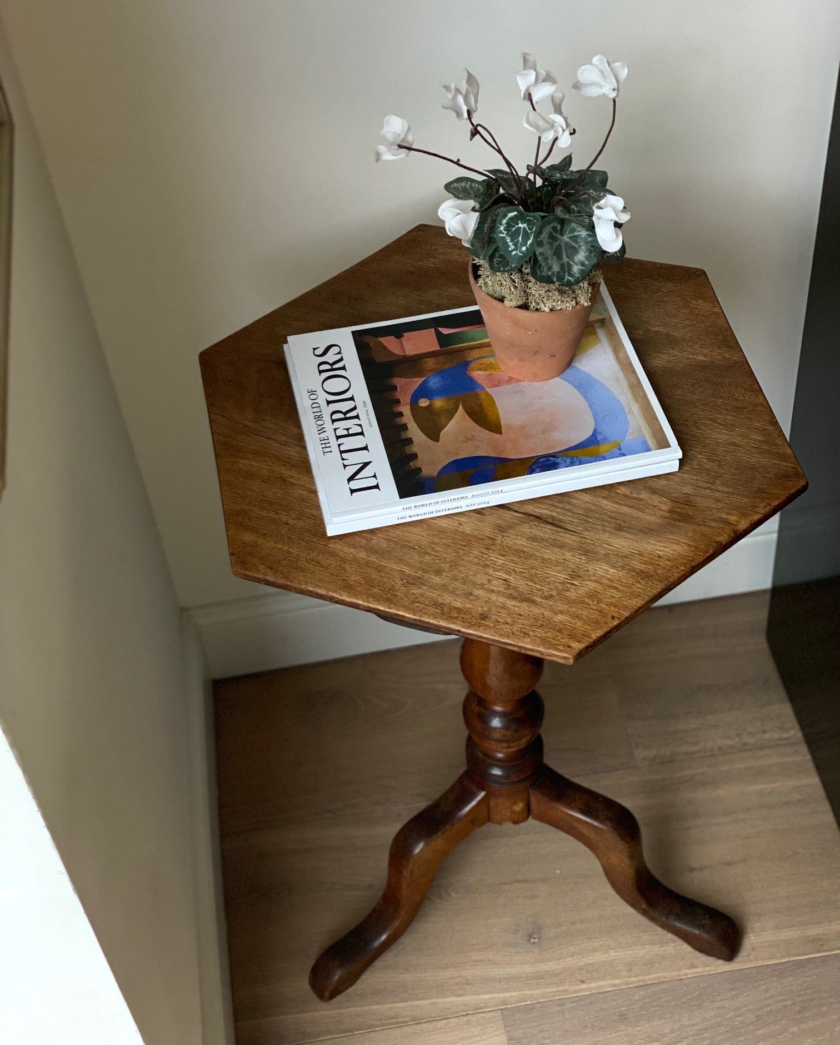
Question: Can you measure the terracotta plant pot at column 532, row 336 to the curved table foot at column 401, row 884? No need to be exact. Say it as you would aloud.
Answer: two feet

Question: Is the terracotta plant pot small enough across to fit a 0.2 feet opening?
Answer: nope

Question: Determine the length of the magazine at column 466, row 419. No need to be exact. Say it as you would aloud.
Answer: one foot

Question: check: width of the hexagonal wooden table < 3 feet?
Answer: yep

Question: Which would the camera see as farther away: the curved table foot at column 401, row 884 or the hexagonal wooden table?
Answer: the curved table foot

